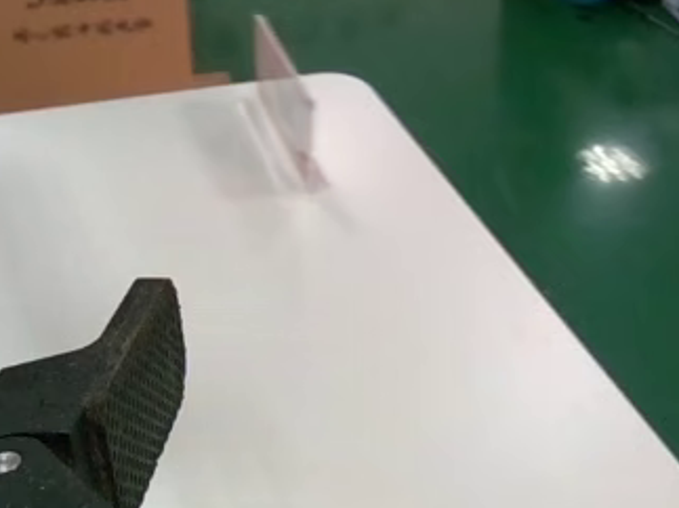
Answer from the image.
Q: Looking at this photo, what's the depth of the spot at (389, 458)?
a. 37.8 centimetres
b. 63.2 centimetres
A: b.
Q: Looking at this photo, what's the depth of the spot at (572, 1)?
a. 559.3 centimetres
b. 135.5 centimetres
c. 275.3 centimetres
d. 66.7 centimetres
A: c.
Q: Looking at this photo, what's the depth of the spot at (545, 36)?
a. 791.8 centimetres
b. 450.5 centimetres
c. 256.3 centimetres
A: c.
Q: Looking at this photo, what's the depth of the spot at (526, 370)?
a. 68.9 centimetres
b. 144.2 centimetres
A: a.
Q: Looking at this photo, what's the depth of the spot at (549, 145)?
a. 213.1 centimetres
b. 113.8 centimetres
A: a.
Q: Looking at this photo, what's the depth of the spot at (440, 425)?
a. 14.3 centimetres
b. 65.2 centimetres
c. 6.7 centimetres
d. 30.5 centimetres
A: b.
